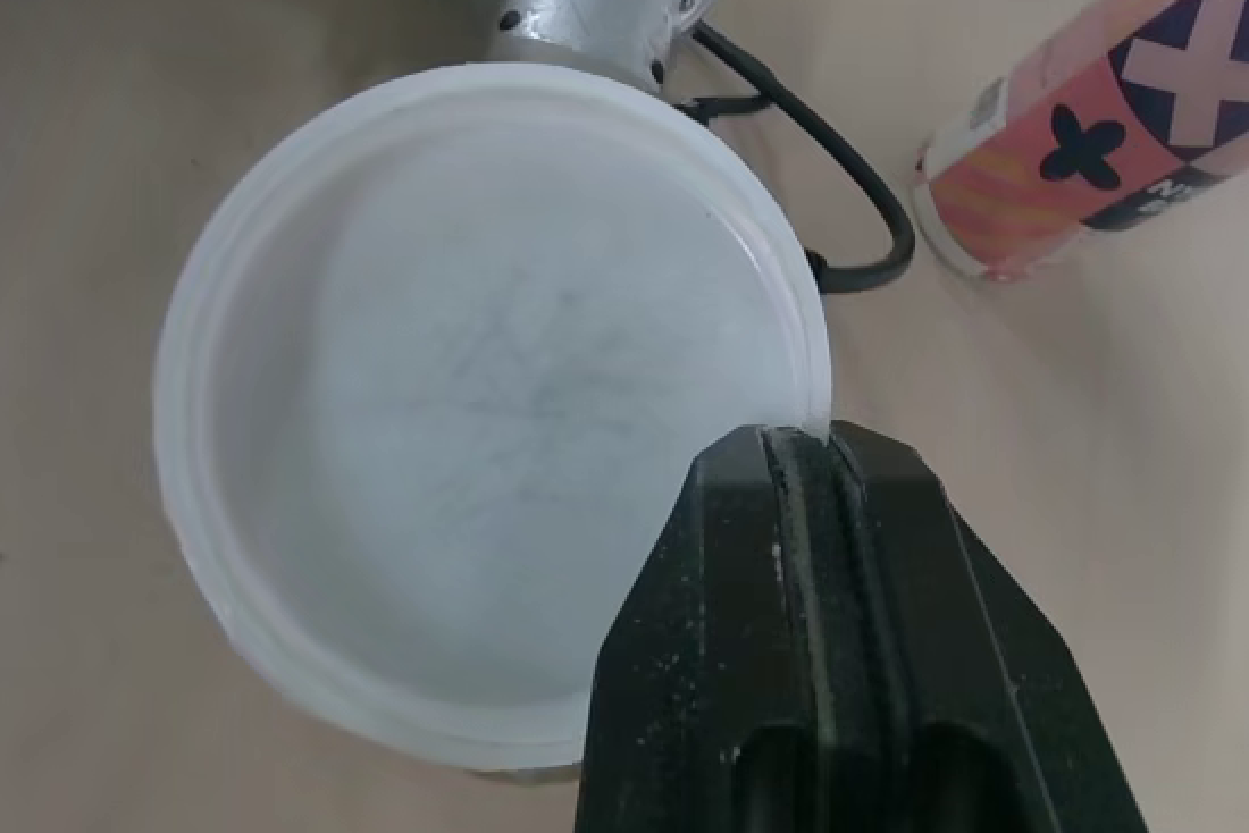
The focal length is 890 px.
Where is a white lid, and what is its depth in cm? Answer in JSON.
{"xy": [468, 321], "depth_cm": 10.8}
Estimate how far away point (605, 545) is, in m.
0.108
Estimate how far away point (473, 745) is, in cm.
9.5
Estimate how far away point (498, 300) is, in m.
0.108
